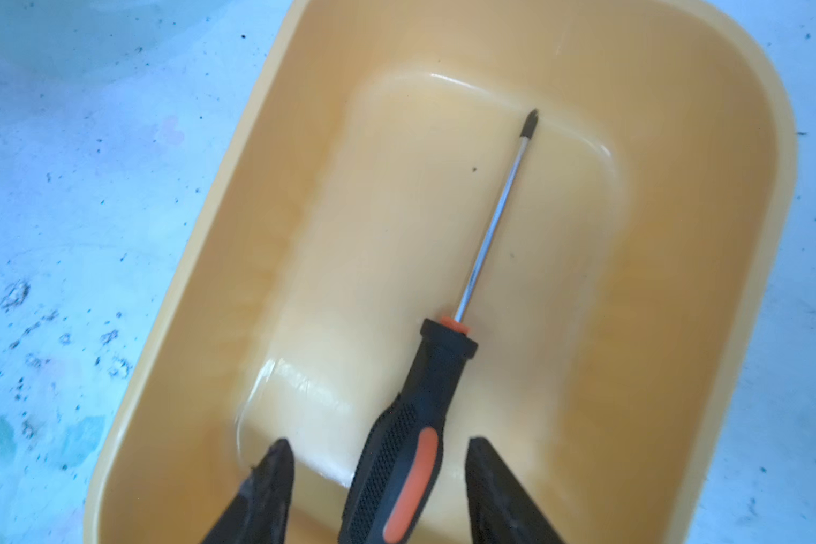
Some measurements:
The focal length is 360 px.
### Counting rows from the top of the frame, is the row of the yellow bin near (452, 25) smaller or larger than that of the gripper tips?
Smaller

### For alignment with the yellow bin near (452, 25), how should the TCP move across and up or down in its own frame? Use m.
Right by 0.029 m / up by 0.097 m

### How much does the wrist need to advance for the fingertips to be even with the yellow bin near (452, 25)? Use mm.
116 mm

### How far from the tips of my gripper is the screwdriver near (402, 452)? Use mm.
53 mm

